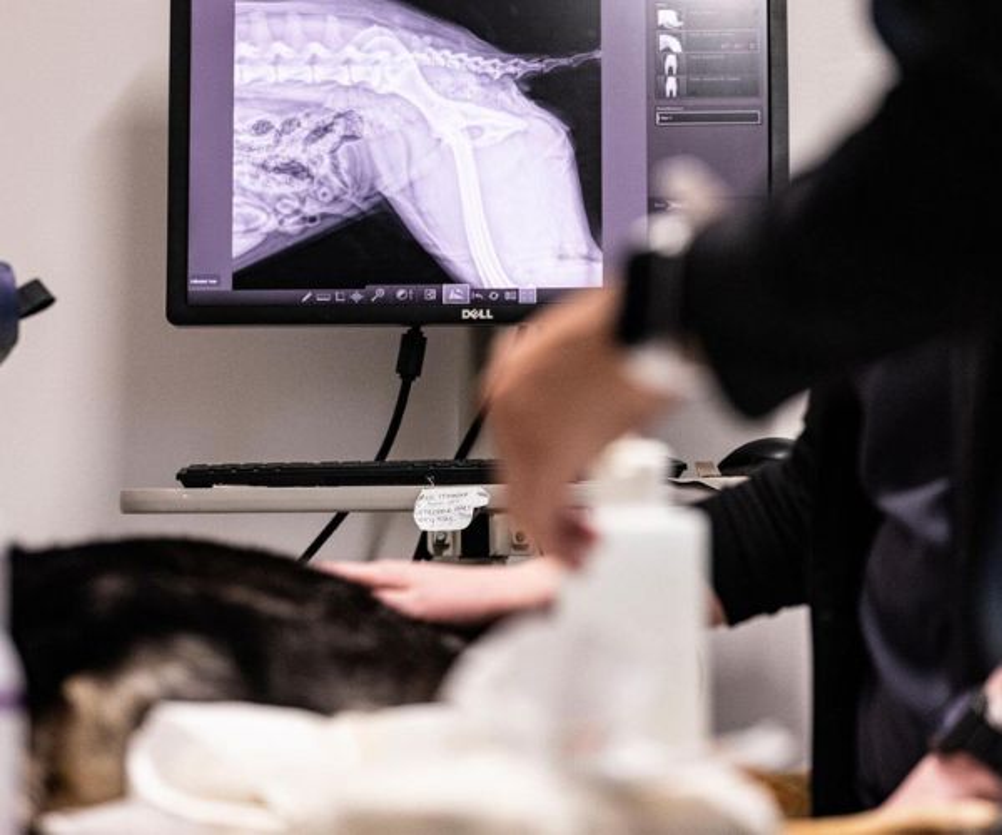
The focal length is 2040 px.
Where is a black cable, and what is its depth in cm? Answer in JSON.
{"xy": [396, 421], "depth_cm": 206.2}
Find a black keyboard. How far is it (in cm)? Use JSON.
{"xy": [358, 473], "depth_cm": 180.9}
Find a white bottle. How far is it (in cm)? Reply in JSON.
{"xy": [645, 608], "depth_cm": 100.3}
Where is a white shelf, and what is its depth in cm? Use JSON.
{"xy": [326, 500], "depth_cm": 179.0}
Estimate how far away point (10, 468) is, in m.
2.083
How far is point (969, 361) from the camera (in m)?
1.299
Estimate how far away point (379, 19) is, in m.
1.966
